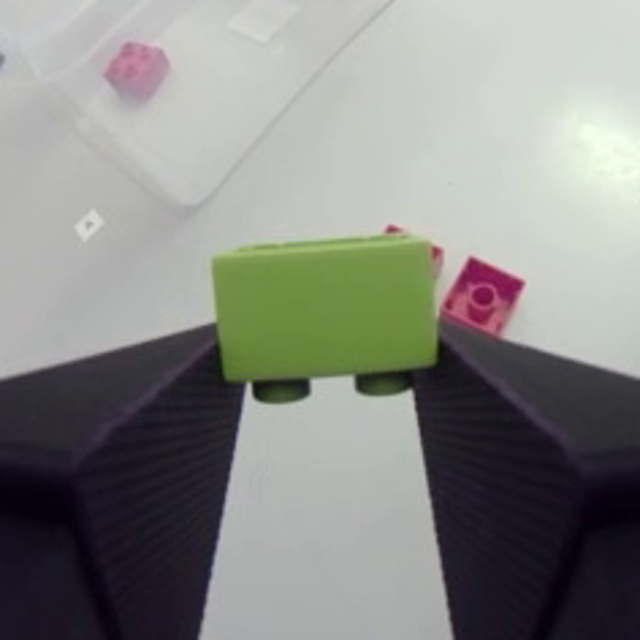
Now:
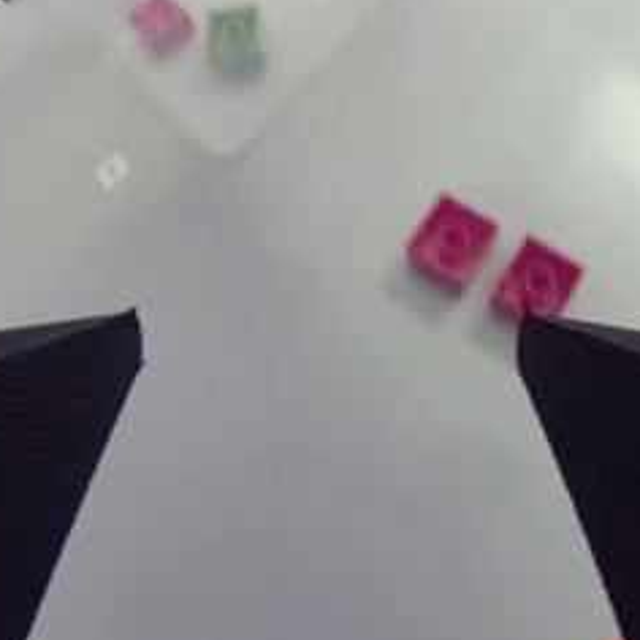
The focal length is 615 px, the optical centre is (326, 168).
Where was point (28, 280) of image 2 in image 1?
[17, 329]
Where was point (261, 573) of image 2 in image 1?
[252, 587]
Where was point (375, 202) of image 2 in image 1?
[334, 238]
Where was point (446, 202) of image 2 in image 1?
[393, 233]
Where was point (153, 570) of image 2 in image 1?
hidden
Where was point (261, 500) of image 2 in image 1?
[247, 518]
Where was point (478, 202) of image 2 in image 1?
[424, 230]
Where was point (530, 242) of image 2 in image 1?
[472, 263]
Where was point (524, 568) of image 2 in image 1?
hidden
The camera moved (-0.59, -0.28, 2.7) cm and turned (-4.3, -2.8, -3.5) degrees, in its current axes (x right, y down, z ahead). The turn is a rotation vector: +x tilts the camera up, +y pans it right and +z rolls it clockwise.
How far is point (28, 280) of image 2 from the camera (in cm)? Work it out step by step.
In image 1: (17, 329)
Lens distortion: too large to triangulate
Depth by eye ≈ 32.4 cm
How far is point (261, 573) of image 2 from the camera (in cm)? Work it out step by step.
In image 1: (252, 587)
Lens distortion: too large to triangulate
Depth by eye ≈ 23.6 cm
